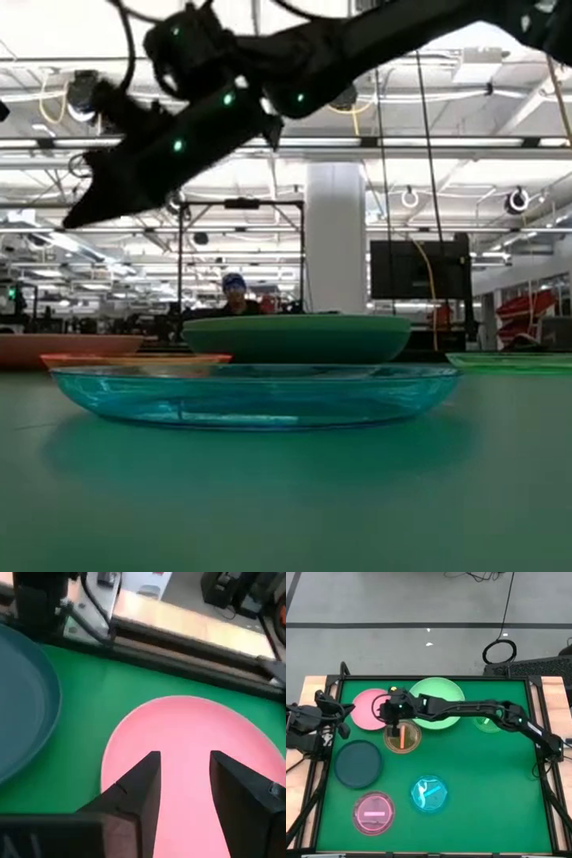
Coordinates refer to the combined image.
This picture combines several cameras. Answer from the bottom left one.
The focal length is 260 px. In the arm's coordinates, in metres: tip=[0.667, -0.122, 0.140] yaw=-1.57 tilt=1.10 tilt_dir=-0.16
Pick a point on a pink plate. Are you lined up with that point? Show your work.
Pink plate: pixel (198, 740)
Where the gripper would land if lowered vertically: (122, 844)
Error right in the picture ~ 0.074 m
Error up in the picture ~ 0.113 m
Picture right, in the arm's axes = (cos(yaw), sin(yaw)) = (cos(-1.57), sin(-1.57)) = (0.001, -1.000)
Picture up, in the arm's axes = (-sin(yaw), cos(yaw)) = (1.000, 0.001)
Move = error right * picture right + error up * picture up = 0.074 * (0.001, -1.000) + 0.113 * (1.000, 0.001) = (0.113, -0.074) m
New position = tip + move = (0.667, -0.122) + (0.113, -0.074) = (0.780, -0.196) m
Length of the move = sqrt(0.113**2 + (-0.074)**2) = 0.135 m
Lined up (within 0.02 m)? 0.135 >= 0.02, so no
